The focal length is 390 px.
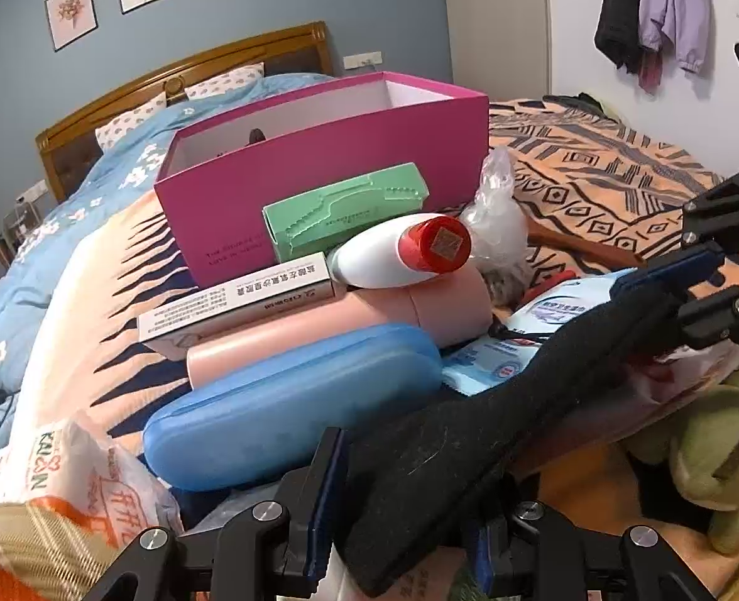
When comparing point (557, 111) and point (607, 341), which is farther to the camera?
point (557, 111)

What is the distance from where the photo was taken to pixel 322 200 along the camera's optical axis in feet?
0.77

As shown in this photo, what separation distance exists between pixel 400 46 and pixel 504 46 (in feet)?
2.26

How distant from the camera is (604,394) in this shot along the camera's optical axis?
11.7 cm

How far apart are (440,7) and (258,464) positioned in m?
2.84

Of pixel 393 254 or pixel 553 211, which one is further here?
pixel 553 211

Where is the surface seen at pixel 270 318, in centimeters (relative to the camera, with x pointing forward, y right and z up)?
(20.6, -5.4, -0.9)

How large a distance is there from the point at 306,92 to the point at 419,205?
1.090 ft

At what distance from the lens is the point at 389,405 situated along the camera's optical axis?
0.17 metres

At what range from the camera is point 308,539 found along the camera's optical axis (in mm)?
67

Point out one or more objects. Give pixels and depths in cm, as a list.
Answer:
- blue case (290,400): 15.5 cm
- black cloth (460,432): 9.4 cm
- pink box (334,161): 29.7 cm

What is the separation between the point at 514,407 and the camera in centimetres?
9.3

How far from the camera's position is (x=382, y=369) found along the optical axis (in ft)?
0.54

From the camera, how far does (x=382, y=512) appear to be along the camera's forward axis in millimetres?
86

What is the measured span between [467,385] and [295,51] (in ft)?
7.53

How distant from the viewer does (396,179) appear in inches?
9.66

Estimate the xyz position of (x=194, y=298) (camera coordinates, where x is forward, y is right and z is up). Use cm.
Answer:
(20.2, -9.8, 0.3)

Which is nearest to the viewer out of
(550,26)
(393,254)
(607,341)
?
(607,341)
